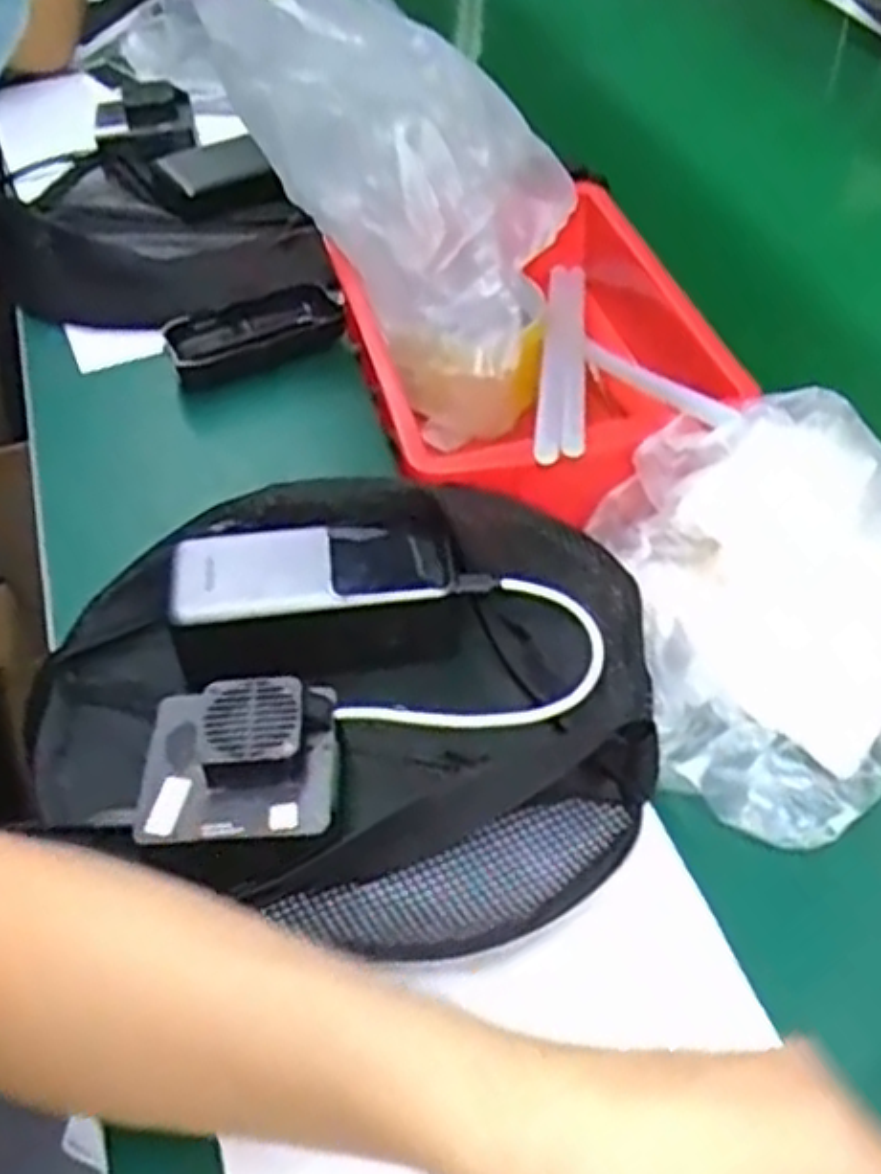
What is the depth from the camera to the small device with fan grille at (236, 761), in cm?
46.1
